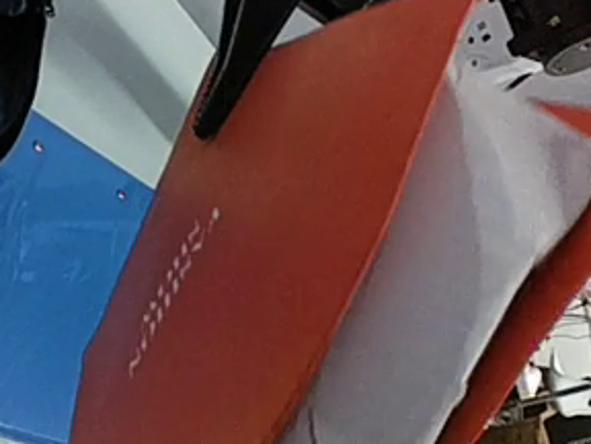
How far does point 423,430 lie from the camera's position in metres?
0.096

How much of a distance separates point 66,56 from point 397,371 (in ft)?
1.726

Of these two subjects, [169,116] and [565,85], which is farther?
[565,85]

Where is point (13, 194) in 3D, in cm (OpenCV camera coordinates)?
(-19.2, -1.8, 45.1)

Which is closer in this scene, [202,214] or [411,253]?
[411,253]

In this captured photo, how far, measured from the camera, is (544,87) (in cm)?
83.3

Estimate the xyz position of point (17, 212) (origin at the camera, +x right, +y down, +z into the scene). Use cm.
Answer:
(-18.9, -0.5, 45.1)

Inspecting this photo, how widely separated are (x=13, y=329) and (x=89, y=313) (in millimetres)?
73

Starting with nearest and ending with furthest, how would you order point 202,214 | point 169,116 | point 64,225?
point 202,214
point 64,225
point 169,116

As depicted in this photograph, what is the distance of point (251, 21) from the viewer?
0.251 meters

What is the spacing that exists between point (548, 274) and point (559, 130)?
0.022 meters

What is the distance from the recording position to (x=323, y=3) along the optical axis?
27.9 centimetres

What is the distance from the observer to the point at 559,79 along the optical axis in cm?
82.2

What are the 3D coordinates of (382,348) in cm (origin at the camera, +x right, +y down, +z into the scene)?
(1.3, 1.8, 9.8)

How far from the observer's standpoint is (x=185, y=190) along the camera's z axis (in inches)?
10.11

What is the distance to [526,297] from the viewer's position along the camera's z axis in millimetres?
106

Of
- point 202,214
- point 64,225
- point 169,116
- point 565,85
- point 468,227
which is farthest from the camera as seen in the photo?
point 565,85

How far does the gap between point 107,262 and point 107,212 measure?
4.0 centimetres

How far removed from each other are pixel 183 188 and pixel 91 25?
400 mm

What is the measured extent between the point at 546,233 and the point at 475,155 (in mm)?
16

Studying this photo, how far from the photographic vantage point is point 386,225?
103 mm

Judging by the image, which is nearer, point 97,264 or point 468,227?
point 468,227

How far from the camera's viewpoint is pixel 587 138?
105 mm
